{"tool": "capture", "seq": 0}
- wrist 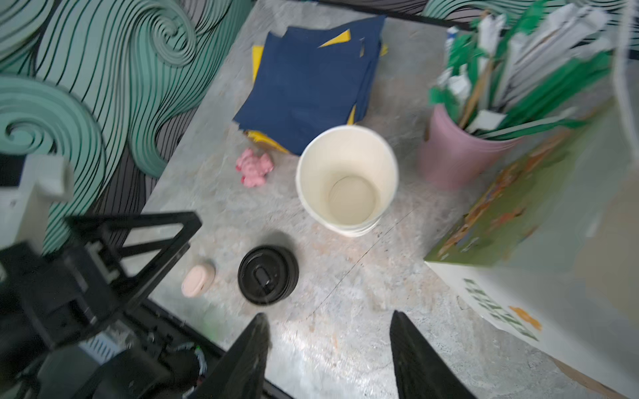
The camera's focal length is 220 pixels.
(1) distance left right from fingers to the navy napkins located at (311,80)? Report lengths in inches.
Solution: Left by 1.1 inches.
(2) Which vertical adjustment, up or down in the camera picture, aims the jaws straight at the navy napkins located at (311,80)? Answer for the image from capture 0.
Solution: Up.
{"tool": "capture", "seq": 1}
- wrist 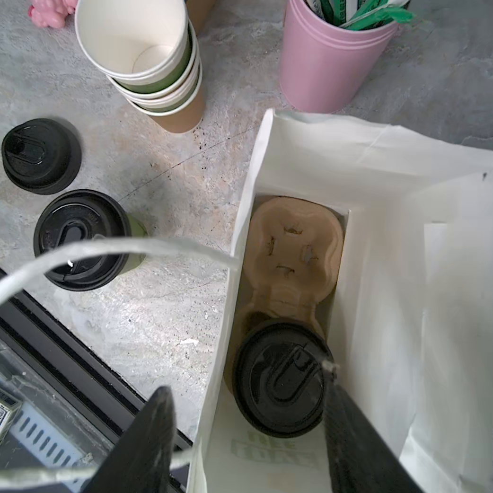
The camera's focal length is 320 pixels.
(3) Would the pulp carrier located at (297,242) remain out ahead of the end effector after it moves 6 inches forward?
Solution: Yes.
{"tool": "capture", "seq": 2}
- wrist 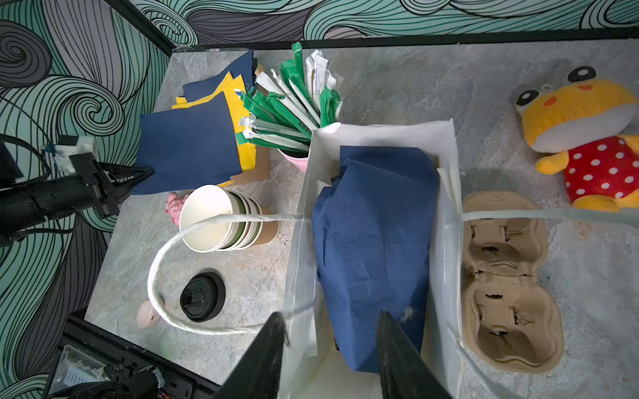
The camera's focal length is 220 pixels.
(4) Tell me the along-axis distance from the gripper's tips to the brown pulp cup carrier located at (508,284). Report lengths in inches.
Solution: ~6.2 inches.
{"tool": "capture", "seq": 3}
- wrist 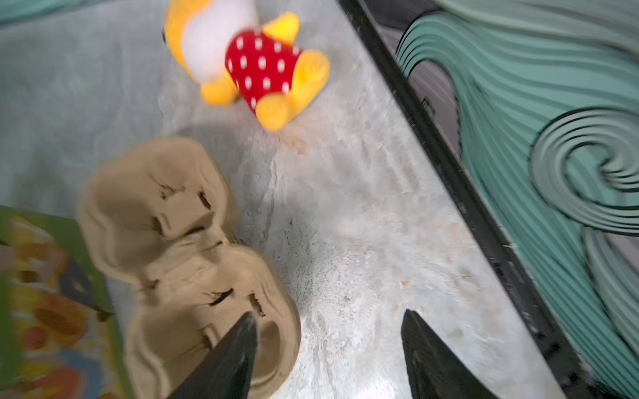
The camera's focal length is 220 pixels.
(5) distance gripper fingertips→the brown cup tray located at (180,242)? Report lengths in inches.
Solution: ~5.7 inches.
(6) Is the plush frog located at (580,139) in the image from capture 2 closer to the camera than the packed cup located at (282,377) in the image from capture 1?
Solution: No.
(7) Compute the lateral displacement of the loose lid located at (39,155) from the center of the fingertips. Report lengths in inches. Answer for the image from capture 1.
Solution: Left by 9.9 inches.
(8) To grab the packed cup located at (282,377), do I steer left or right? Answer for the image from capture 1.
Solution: Right.
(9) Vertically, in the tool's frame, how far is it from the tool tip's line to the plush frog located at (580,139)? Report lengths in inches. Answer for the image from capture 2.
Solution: Up by 0.6 inches.
